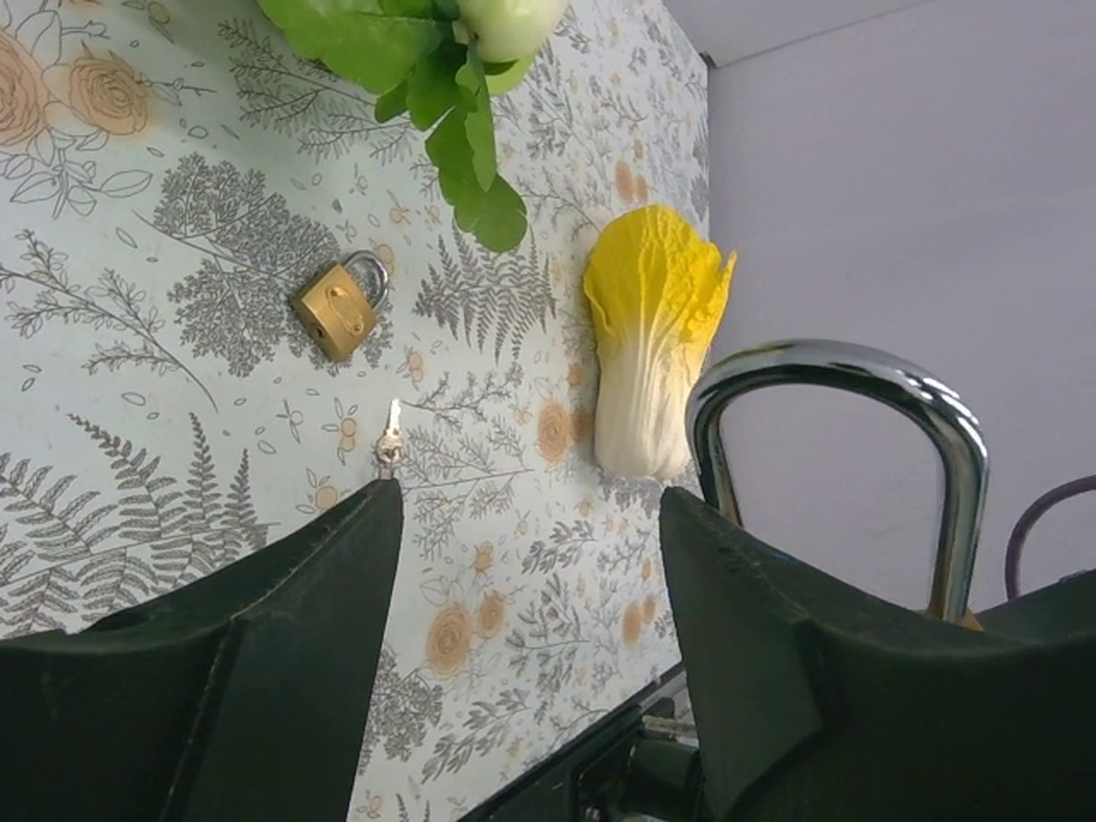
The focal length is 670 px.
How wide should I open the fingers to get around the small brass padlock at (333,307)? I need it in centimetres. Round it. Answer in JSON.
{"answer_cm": 4}
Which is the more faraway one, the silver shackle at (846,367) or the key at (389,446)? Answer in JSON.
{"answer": "key"}
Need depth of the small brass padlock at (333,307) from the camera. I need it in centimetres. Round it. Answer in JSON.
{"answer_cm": 31}
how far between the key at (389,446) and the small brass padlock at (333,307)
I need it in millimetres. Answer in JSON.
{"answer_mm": 80}
